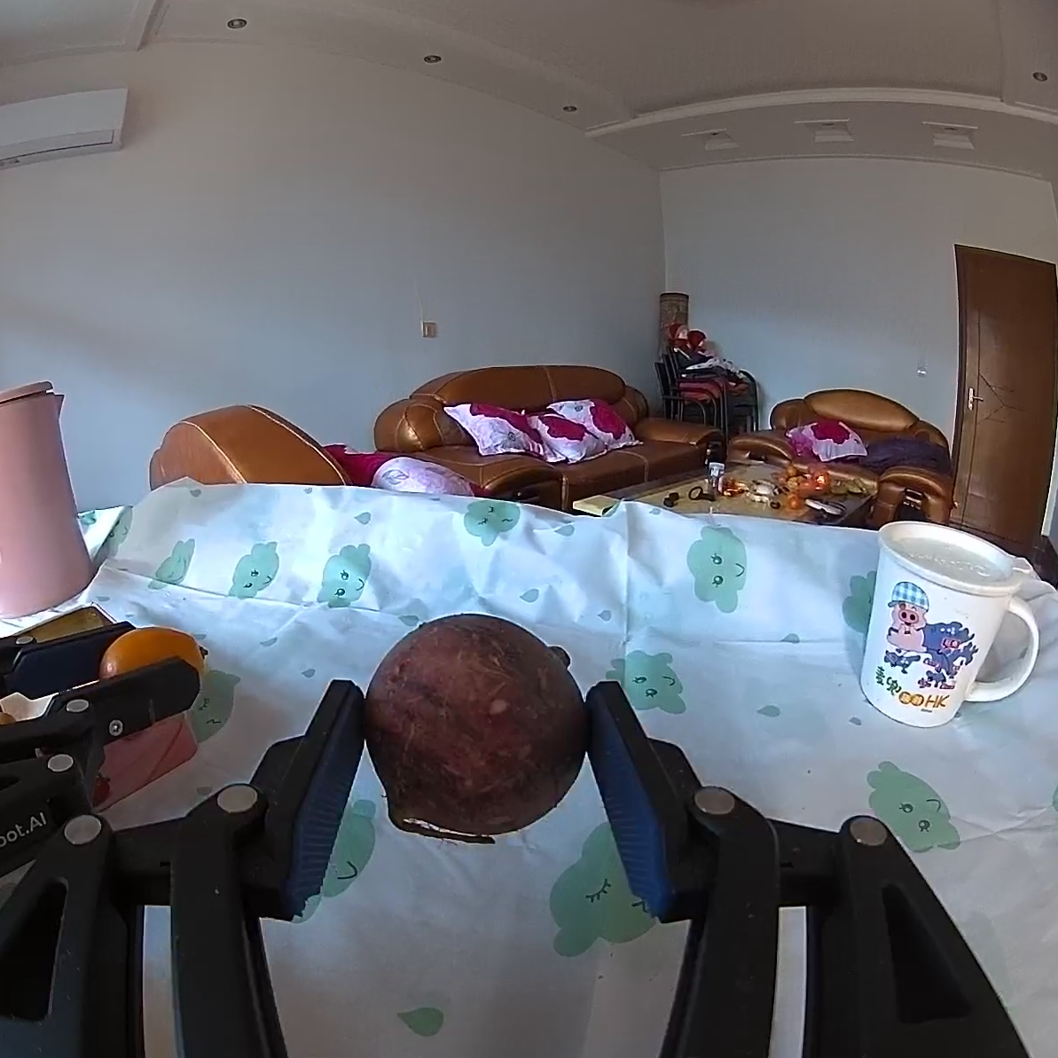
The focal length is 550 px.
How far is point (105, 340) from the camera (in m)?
1.86
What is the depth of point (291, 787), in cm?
7.7
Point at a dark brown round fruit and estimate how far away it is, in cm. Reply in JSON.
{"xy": [474, 737], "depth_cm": 9.7}
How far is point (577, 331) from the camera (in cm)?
364.3
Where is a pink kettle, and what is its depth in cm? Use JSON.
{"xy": [11, 502], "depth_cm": 37.3}
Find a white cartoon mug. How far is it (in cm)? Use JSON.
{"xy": [931, 626], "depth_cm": 20.5}
